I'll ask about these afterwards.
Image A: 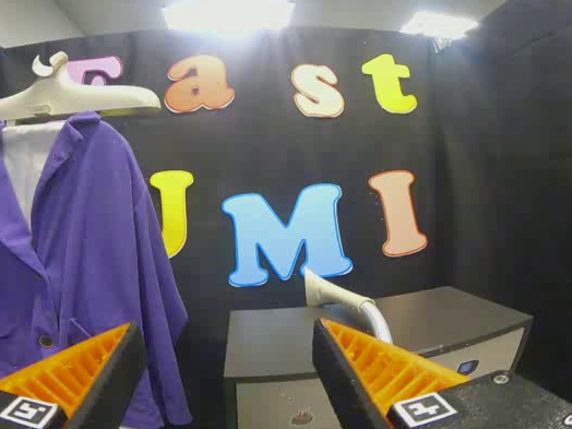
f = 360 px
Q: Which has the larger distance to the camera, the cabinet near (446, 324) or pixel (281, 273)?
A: Pixel (281, 273).
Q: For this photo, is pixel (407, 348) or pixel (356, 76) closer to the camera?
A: Pixel (407, 348).
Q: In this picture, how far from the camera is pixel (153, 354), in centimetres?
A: Roughly 46.8 centimeters.
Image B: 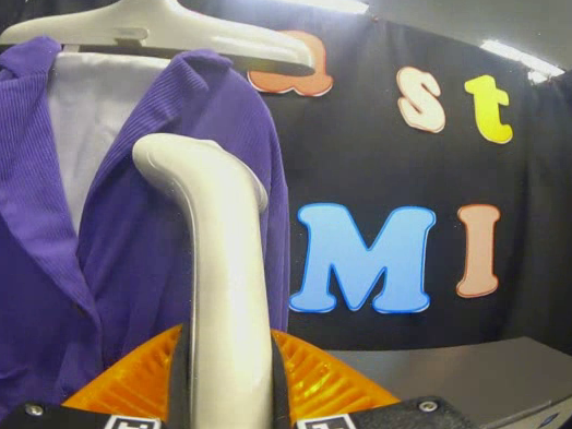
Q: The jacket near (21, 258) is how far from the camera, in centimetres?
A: Roughly 24.0 centimeters.
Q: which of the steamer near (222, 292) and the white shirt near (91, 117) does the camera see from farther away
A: The white shirt.
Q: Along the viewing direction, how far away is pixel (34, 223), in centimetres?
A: Roughly 24.0 centimeters.
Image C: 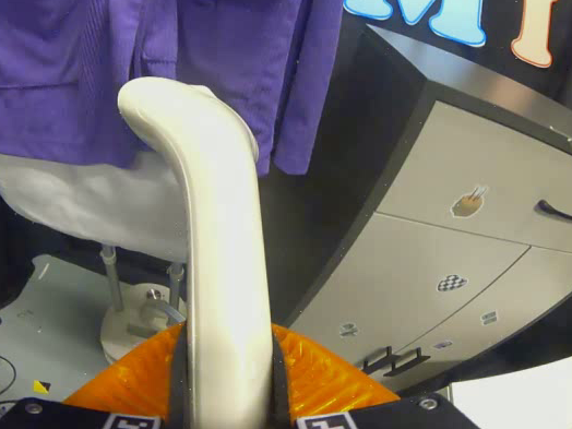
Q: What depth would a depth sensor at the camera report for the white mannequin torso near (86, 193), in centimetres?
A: Roughly 35.3 centimeters.
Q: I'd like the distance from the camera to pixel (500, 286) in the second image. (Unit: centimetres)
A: Roughly 90.0 centimeters.
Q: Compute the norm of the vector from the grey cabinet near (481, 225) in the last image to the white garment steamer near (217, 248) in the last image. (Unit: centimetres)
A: Roughly 36.4 centimeters.
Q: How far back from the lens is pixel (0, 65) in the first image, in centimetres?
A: Roughly 95.9 centimeters.
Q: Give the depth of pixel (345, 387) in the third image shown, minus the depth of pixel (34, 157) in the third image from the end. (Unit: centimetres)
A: -35.8 centimeters.
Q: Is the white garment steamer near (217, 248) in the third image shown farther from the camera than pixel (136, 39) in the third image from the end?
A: No.
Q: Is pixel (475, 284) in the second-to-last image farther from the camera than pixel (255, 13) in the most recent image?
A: Yes.
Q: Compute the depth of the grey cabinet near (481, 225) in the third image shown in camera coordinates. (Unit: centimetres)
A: Roughly 38.1 centimeters.
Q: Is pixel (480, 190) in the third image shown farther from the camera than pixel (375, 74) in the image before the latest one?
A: No.
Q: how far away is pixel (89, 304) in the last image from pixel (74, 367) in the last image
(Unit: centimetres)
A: Roughly 25.5 centimeters.
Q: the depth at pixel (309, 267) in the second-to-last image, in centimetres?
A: Roughly 83.2 centimeters.
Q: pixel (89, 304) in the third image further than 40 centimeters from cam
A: Yes.
